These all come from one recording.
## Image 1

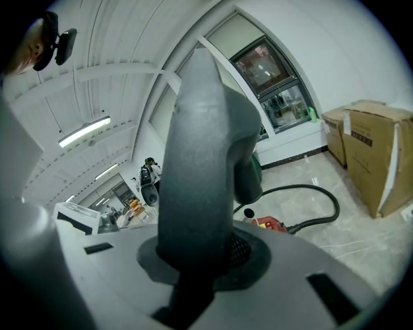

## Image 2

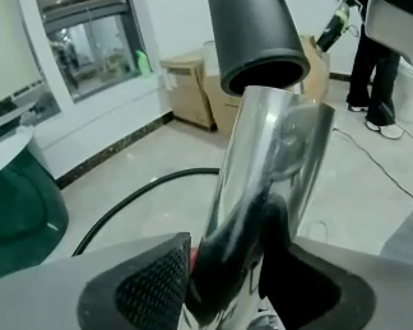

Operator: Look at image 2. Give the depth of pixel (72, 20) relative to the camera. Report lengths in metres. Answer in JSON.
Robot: {"answer_m": 1.03}
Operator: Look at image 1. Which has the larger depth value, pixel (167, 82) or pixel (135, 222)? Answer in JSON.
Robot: {"answer": "pixel (135, 222)"}
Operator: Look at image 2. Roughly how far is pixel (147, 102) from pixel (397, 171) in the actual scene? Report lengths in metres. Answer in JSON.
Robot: {"answer_m": 1.77}
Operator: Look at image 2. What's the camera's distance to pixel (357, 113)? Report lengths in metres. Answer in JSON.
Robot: {"answer_m": 1.20}
